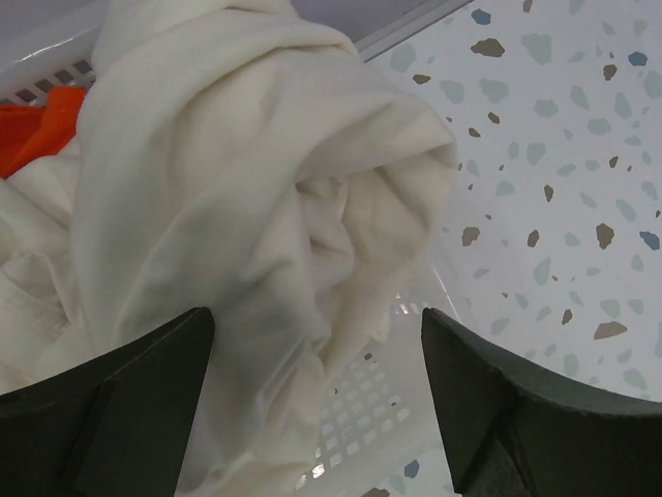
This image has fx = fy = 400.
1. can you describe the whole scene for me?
a white plastic basket with holes holds a pile of crumpled cream fabric, with a bit of orange-red fabric showing at the left. the basket is on a white surface speckled with grey-green, brown and blue chips. two dark gripper fingers reach in from the bottom of the view.
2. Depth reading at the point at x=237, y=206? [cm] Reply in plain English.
Measured from the camera, the point at x=237, y=206 is 11.7 cm away.
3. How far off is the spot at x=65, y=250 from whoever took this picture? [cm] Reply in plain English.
The spot at x=65, y=250 lies at roughly 17.5 cm from the camera.
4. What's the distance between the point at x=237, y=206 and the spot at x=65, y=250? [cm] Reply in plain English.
As the crow flies, the point at x=237, y=206 to the spot at x=65, y=250 is 10.8 cm.
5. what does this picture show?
a gripper's view of crumpled cream fabric and a bit of orange-red fabric in a white plastic basket on a speckled surface.
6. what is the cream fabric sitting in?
it's in a white plastic basket with small holes in it.
